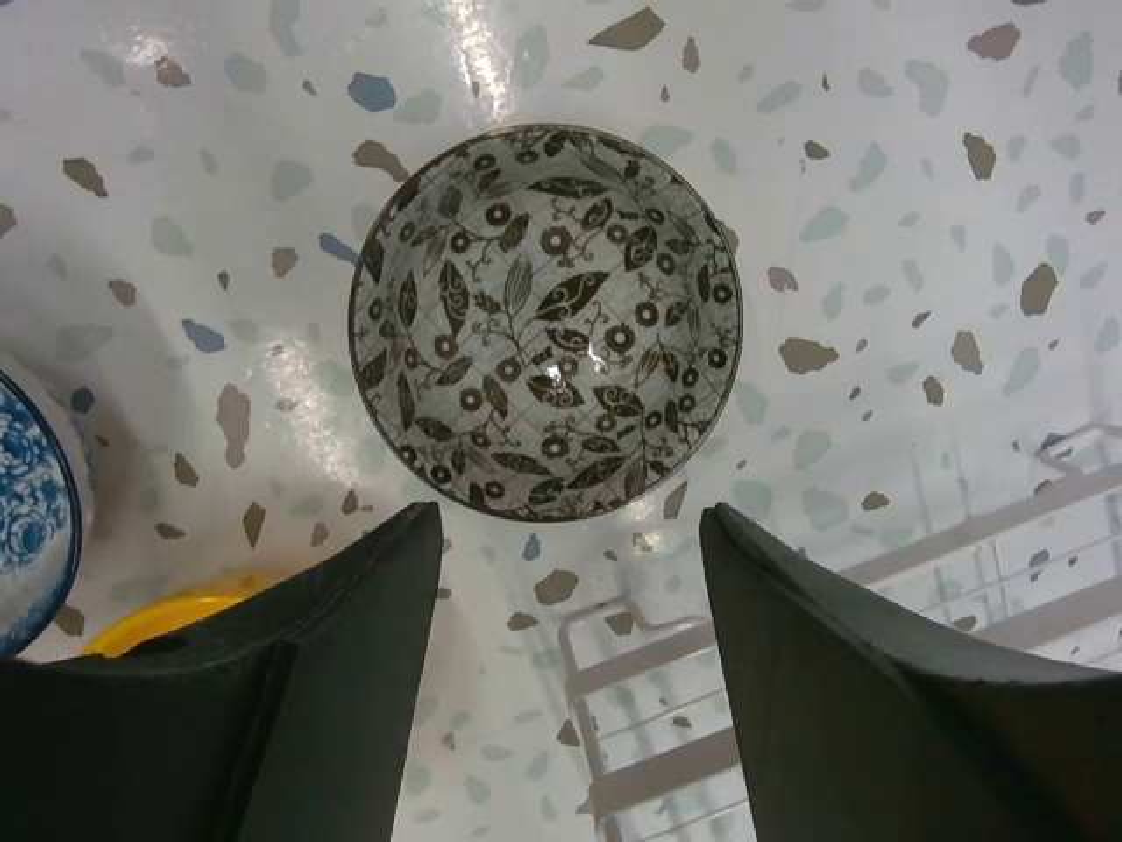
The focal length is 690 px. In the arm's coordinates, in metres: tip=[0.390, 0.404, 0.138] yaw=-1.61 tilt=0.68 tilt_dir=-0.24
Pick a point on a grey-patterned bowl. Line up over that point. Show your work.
Grey-patterned bowl: pixel (547, 321)
Going straight down, the gripper lands at: (525, 421)
Offset right in the picture ~ 0.010 m
Offset up in the picture ~ 0.034 m
Picture right, in the arm's axes = (cos(yaw), sin(yaw)) = (cos(-1.61), sin(-1.61)) = (-0.039, -0.999)
Picture up, in the arm's axes = (-sin(yaw), cos(yaw)) = (0.999, -0.039)
Move = offset right * picture right + offset up * picture up = 0.010 * (-0.039, -0.999) + 0.034 * (0.999, -0.039) = (0.034, -0.011) m
Target = tip + move = (0.390, 0.404) + (0.034, -0.011) = (0.424, 0.393) m
Length of the move = sqrt(0.034**2 + (-0.011)**2) = 0.036 m
Lined up to begin with (within 0.02 m)? 0.036 >= 0.02, so no
